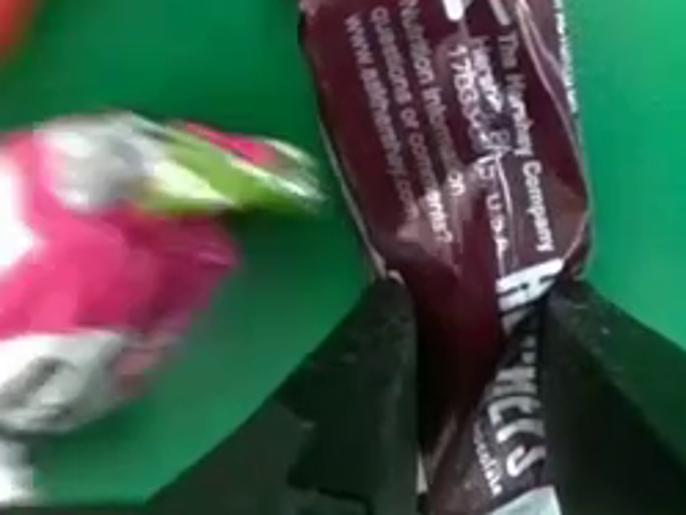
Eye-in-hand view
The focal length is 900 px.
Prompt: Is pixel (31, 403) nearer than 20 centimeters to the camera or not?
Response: yes

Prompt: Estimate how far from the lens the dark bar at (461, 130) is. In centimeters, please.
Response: 9 centimeters

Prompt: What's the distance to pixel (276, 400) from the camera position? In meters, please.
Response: 0.08 meters

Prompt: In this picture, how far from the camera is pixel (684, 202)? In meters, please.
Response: 0.11 meters

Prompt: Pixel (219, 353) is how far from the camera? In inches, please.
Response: 5 inches

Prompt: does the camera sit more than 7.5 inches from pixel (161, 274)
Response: no

